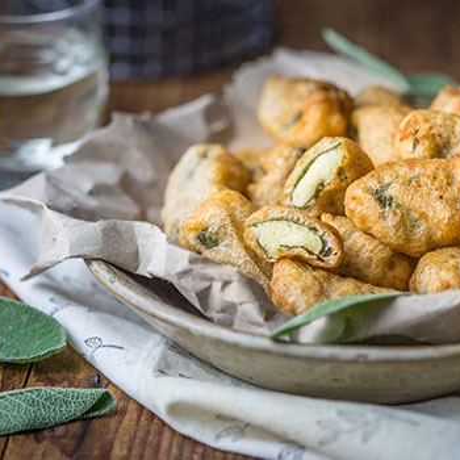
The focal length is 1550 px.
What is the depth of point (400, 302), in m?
0.56
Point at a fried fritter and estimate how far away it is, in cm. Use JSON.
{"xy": [426, 204], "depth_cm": 59.5}
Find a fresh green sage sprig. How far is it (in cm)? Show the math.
Location: (334, 312)
Endpoints: (270, 334), (409, 292)
Apparent size = sqrt((409 - 270)**2 + (334 - 292)**2) = 145 px
True size ~ 5.2 cm
Depth = focal length * true size / apparent size = 1550 * 5.2 / 145 = 55.6 cm
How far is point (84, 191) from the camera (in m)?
0.68
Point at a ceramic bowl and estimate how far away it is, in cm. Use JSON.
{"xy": [376, 359], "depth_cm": 54.6}
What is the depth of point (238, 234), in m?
0.62
